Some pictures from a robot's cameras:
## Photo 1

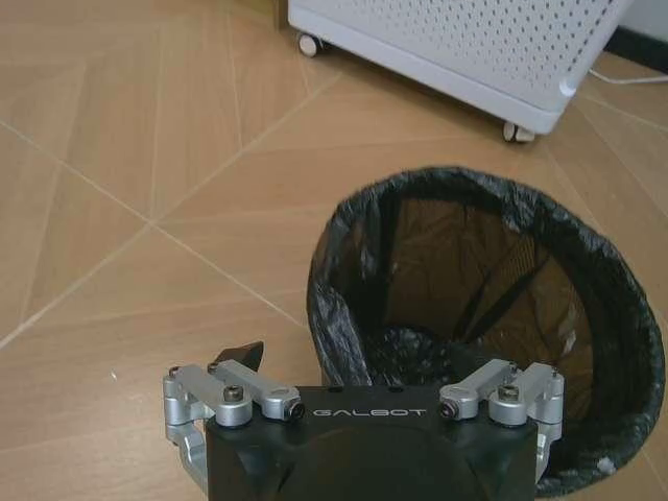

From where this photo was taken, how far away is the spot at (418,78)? Looks like 750 mm.
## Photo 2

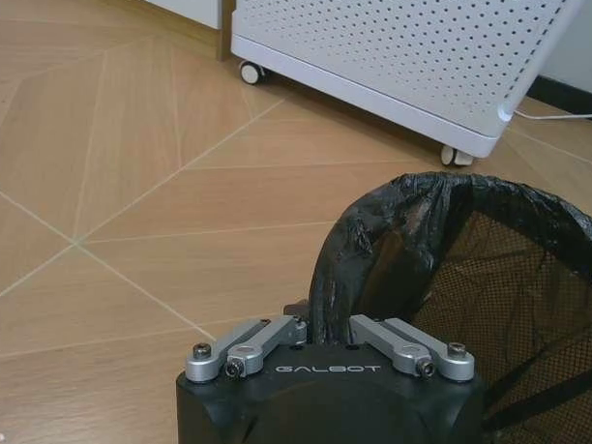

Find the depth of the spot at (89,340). Approximately 412 mm.
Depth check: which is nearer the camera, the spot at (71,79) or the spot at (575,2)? That would be the spot at (575,2).
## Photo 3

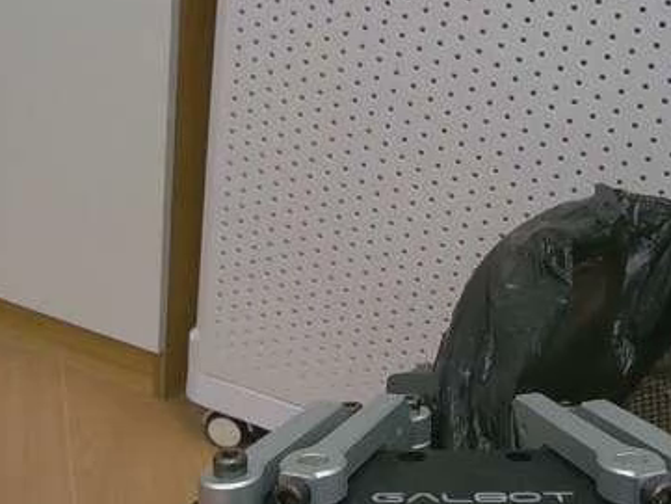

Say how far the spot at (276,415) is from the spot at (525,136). They're about 425 mm apart.
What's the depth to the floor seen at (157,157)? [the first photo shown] About 654 mm from the camera.
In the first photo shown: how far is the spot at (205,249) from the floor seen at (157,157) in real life 200 mm or so.
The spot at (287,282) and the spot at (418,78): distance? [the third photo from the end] About 464 mm.
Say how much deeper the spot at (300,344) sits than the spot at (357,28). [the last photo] by 145 mm
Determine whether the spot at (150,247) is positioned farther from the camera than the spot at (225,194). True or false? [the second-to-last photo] False.
